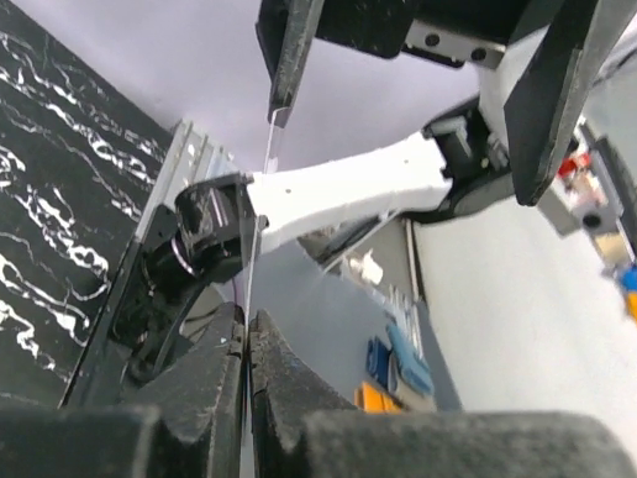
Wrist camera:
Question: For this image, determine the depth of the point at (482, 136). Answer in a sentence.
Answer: The point at (482, 136) sits 533 mm from the camera.

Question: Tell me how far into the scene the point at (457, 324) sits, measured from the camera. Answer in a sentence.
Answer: The distance between the lens and the point at (457, 324) is 3008 mm.

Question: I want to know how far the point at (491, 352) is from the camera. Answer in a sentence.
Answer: By my estimate, the point at (491, 352) is 2791 mm from the camera.

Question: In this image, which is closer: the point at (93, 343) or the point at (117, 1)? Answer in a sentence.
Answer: Of the point at (93, 343) and the point at (117, 1), the shallower in depth is the point at (93, 343).

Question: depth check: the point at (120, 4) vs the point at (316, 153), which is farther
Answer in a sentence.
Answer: Between the point at (120, 4) and the point at (316, 153), the one lying at greater depth is the point at (316, 153).

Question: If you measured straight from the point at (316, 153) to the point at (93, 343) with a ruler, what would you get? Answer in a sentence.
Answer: Measured point to point, the point at (316, 153) and the point at (93, 343) are 446 mm apart.

